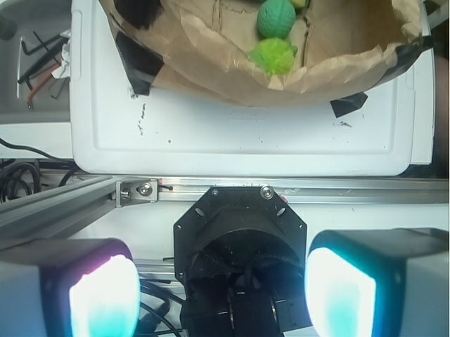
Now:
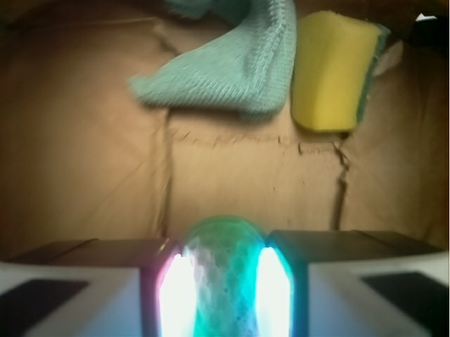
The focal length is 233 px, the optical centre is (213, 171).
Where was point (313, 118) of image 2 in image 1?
out of view
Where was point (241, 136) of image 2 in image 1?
[254, 9]
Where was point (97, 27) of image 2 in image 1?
out of view
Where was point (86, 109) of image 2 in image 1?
out of view
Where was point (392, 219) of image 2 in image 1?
[335, 52]
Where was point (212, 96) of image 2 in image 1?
out of view
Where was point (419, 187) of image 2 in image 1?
[351, 36]
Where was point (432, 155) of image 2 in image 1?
[359, 21]
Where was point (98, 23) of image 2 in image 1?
out of view
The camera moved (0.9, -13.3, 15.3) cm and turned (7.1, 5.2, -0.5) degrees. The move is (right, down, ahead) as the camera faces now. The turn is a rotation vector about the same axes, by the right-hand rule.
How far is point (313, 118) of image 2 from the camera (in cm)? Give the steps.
Match in image 1: out of view, so can't triangulate
Estimated depth ≈ 11.5 cm
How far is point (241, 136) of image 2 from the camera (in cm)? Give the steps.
Match in image 1: (254, 9)
Lens distortion: too large to triangulate
Estimated depth ≈ 12.8 cm
